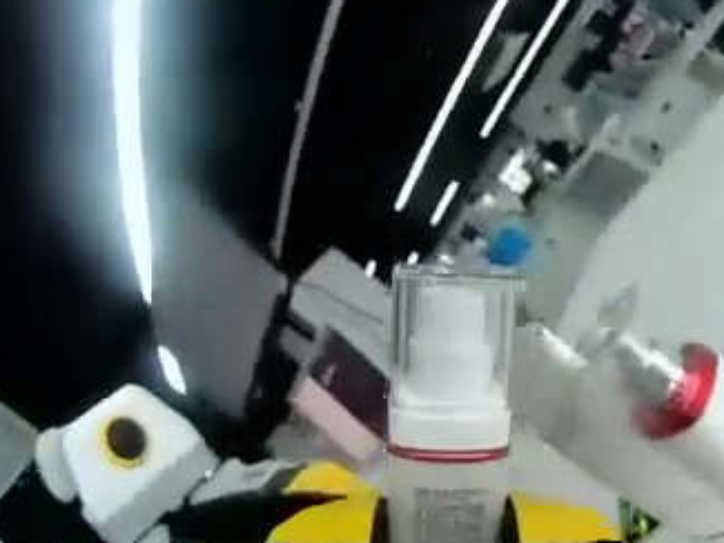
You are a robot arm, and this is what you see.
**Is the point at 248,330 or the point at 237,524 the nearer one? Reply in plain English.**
The point at 237,524, I think.

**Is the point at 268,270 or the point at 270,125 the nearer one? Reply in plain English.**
The point at 268,270, I think.

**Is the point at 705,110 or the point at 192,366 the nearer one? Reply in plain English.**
The point at 192,366, I think.

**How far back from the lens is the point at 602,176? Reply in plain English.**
Approximately 186cm.

